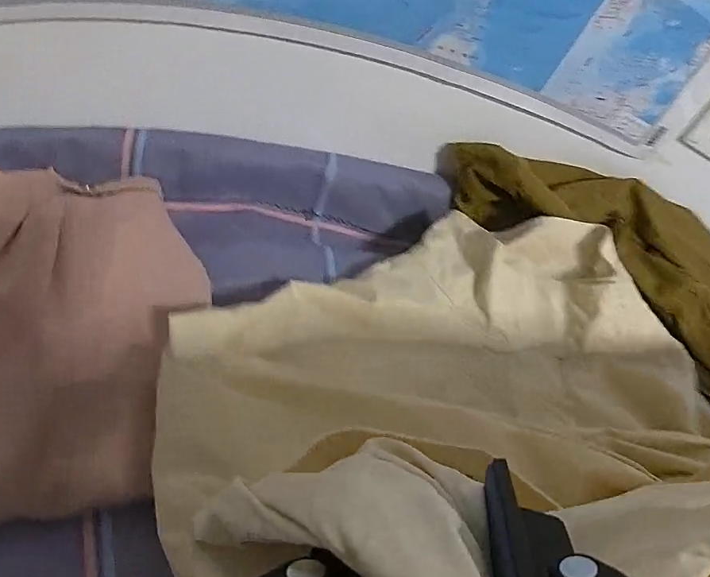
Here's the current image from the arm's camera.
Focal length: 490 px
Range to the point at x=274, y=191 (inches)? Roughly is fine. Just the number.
16

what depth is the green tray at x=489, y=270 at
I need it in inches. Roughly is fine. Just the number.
no green tray visible

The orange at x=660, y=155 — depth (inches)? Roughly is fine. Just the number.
orange not visible

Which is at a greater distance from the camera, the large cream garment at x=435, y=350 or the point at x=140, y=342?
large cream garment at x=435, y=350

